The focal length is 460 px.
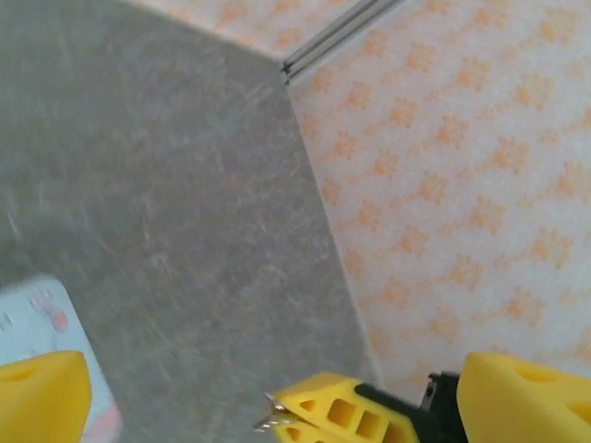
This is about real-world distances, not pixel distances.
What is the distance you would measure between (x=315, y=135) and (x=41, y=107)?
1.797ft

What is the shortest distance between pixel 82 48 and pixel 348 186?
1.667 ft

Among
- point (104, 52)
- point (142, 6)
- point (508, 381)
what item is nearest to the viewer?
point (508, 381)

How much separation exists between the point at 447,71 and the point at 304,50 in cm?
28.3

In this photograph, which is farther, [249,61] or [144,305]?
[249,61]

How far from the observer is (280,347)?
1.941ft

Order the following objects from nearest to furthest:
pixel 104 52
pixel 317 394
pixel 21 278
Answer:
pixel 317 394, pixel 21 278, pixel 104 52

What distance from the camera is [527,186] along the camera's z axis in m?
0.68

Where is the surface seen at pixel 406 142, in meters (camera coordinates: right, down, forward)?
(0.189, -0.136, 0.788)

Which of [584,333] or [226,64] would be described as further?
[226,64]

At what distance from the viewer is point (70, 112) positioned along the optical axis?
474 millimetres

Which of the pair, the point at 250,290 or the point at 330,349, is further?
the point at 330,349

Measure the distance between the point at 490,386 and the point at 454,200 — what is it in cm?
69.1

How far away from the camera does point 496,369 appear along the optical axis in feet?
0.28

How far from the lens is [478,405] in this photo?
90 millimetres

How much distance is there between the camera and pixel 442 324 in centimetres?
74.8

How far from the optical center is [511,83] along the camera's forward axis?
68.7 centimetres

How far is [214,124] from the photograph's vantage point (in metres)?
0.65

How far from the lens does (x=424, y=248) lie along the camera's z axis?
0.77 metres

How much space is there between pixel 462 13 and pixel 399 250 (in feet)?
1.30

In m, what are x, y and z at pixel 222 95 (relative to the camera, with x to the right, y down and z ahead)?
(-0.112, -0.193, 0.689)

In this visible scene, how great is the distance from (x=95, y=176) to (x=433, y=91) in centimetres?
55.0

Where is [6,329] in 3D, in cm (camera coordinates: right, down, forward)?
(-19.2, 7.2, 29.3)
